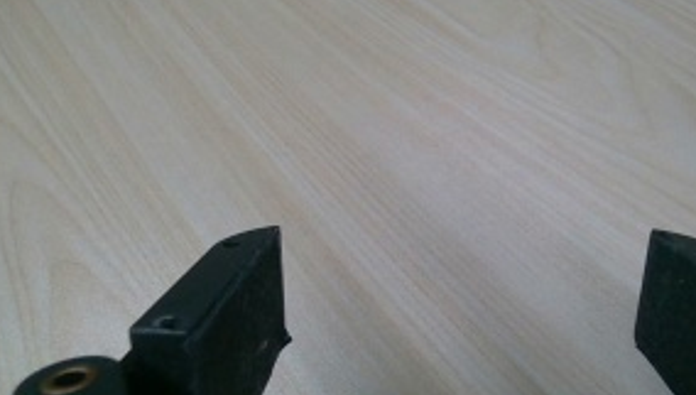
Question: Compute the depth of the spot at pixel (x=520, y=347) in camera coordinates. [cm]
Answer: ~12.7 cm

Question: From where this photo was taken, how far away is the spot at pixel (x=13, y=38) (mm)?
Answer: ~245 mm

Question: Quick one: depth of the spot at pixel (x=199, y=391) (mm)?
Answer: ~66 mm

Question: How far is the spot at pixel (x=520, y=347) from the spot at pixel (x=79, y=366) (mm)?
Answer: ~98 mm

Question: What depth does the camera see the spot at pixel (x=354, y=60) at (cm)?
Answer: ~20.1 cm

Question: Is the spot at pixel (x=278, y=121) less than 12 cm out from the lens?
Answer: no

